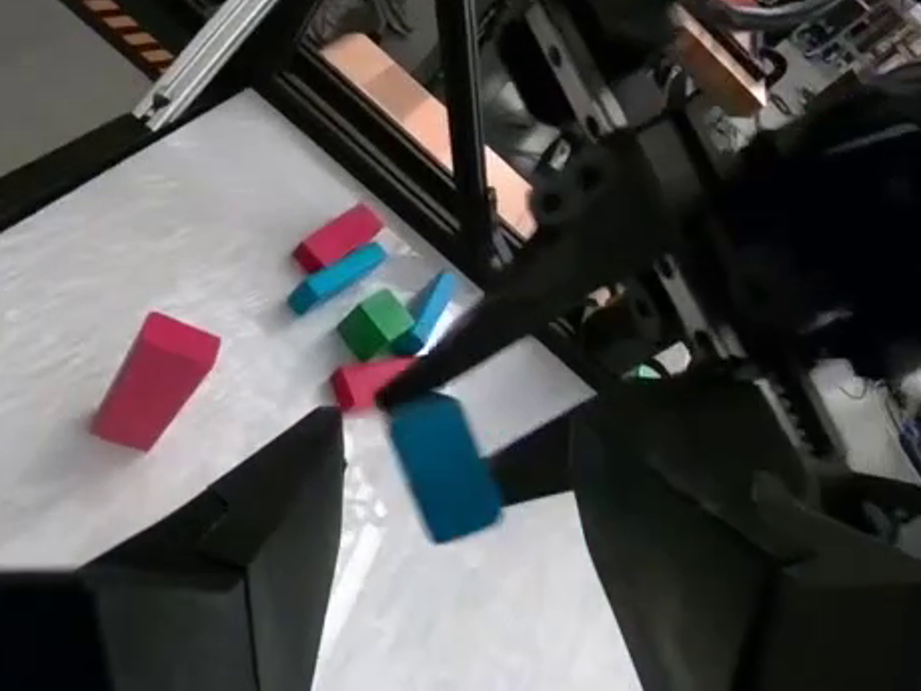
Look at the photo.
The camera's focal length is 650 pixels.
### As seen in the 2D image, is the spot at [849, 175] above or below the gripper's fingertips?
Above.

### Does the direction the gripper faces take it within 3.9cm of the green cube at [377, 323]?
No.

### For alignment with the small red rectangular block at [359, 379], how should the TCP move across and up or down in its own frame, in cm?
Left 2.8cm, down 10.4cm.

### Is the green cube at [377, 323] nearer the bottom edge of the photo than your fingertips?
No.

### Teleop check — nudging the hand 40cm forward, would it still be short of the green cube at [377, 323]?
No.

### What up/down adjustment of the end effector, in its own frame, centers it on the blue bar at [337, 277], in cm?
Down 5.4cm.

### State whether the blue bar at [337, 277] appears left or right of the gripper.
Left.

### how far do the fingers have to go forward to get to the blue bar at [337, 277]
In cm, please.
29.5cm.

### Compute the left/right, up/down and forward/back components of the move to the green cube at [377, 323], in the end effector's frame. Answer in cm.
Left 1.7cm, down 7.7cm, forward 27.3cm.

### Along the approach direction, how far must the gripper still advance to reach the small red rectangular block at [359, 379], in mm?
251mm.

